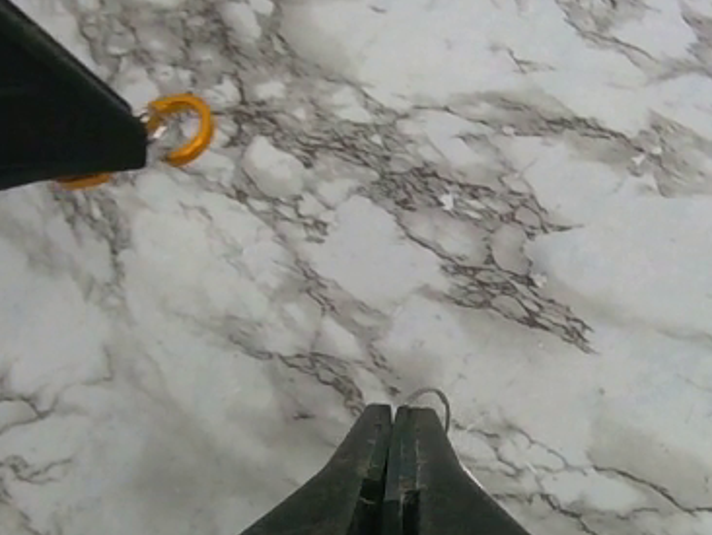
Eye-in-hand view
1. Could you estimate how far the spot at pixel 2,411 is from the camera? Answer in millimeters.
Approximately 320mm.
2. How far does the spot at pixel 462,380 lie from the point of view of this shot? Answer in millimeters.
Approximately 292mm.
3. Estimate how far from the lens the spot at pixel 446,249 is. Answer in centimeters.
Approximately 32.3cm.
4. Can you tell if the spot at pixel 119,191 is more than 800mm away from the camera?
No.
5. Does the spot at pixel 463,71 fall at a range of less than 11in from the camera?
No.
